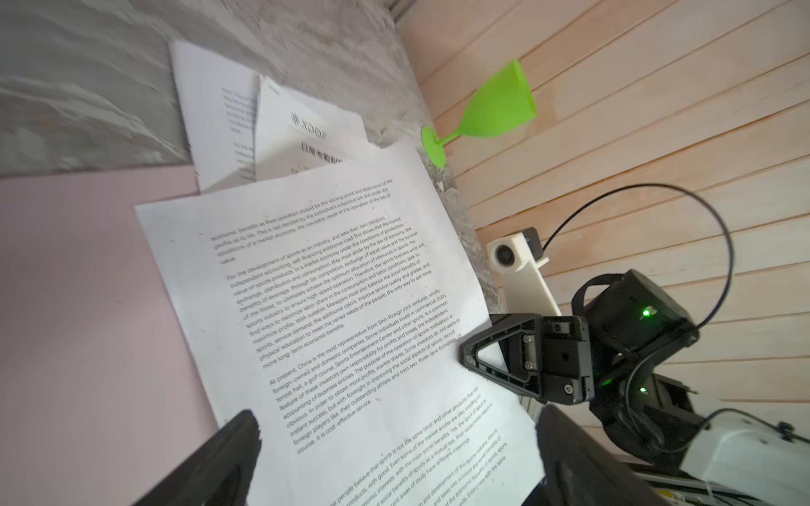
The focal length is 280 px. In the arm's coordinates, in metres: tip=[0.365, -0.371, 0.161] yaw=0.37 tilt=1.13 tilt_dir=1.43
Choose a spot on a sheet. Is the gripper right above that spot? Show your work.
Sheet: at (316, 269)
Where the gripper would land: (228, 416)
Error right in the picture ≈ 0.030 m
Error up in the picture ≈ 0.097 m
Picture right, in the arm's axes = (cos(yaw), sin(yaw)) = (cos(0.37), sin(0.37)) = (0.932, 0.362)
Picture up, in the arm's axes = (-sin(yaw), cos(yaw)) = (-0.362, 0.932)
Move = error right × picture right + error up × picture up = 0.030 × (0.932, 0.362) + 0.097 × (-0.362, 0.932) = (-0.007, 0.101) m
Goal = tip + move = (0.365, -0.371) + (-0.007, 0.101) = (0.358, -0.270) m
Distance to move = √((-0.007)² + 0.101²) = 0.101 m
Lined up (within 0.02 m)? 0.101 ≥ 0.02, so no
